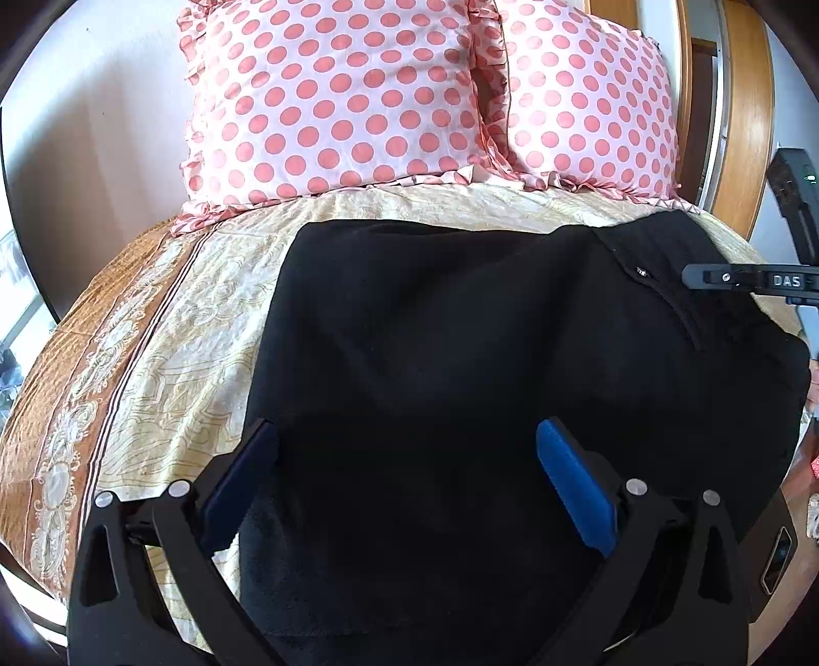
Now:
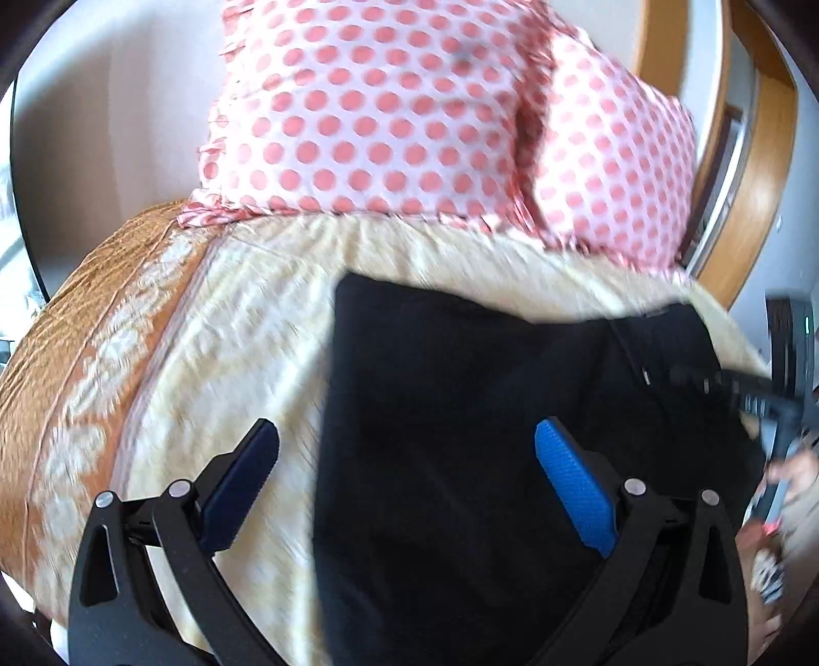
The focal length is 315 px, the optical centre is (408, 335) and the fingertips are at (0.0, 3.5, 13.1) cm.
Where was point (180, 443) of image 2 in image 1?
[154, 397]
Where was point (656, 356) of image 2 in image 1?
[659, 259]
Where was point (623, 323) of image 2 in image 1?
[609, 232]
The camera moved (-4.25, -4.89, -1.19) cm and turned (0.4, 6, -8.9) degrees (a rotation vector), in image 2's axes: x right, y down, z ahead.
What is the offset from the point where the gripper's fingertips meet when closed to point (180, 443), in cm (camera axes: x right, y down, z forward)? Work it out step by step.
In image 1: (154, 397)
Lens distortion: too large to triangulate
Depth: about 13.7 cm
Right of the camera: about -13.0 cm
Down from the camera: about 6.2 cm
From the fingertips = (right, down, depth) - fingertips = (-13.0, 6.2, 13.7) - (0.0, 3.5, 13.1) = (-13.0, 2.7, 0.6) cm
Would closing now pinch that exact spot? no
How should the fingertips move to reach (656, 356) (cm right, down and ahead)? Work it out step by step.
In image 1: (659, 259)
Lens distortion: too large to triangulate
Depth: about 21.2 cm
Right of the camera: about 21.7 cm
Down from the camera: about 1.9 cm
From the fingertips = (right, down, depth) - fingertips = (21.7, 1.9, 21.2) - (0.0, 3.5, 13.1) = (21.7, -1.6, 8.1) cm
Would closing now pinch that exact spot? no
